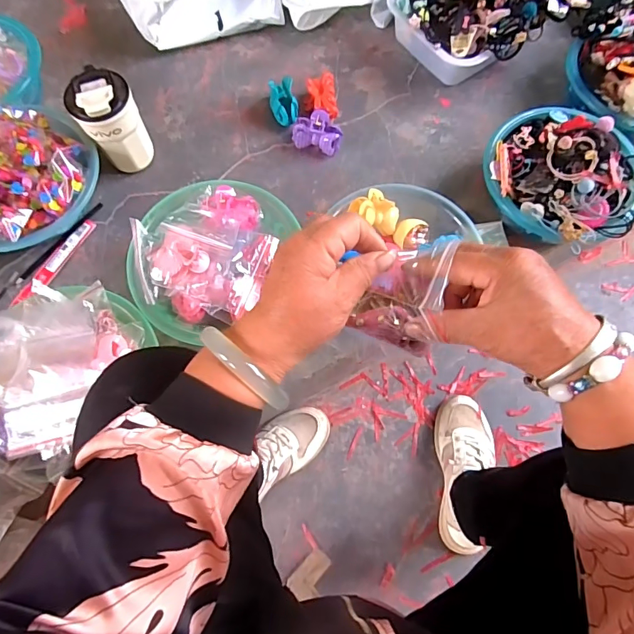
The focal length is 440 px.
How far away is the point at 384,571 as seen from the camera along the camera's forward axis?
70.9 centimetres

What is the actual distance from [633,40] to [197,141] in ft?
2.330

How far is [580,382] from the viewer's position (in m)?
0.250

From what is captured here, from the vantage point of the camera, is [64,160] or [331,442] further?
[331,442]

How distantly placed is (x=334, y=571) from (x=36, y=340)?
1.851ft

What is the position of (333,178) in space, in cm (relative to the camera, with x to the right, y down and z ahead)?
(2.7, -22.9, 72.1)

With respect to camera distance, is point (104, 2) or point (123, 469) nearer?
point (123, 469)

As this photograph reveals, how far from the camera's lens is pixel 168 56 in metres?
0.797

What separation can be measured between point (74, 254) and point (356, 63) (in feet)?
1.947

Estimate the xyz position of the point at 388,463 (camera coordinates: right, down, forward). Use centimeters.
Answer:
(12.5, 25.6, 76.1)

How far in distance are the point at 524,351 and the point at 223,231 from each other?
44.9 centimetres

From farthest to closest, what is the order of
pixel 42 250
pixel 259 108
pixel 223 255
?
pixel 259 108
pixel 42 250
pixel 223 255

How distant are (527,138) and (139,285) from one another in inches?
23.04

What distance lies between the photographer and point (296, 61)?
80.6 centimetres

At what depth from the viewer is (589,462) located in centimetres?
27.7

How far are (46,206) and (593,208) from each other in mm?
744

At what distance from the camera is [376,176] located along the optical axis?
733 mm

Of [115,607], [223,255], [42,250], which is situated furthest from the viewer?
[42,250]

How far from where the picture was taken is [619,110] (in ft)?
2.227

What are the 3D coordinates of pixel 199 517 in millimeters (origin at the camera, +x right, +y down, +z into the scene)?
(-71, 121, 263)

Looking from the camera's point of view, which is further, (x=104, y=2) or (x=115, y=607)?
(x=104, y=2)

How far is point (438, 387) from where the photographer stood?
801 mm

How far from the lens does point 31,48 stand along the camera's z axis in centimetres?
69.7
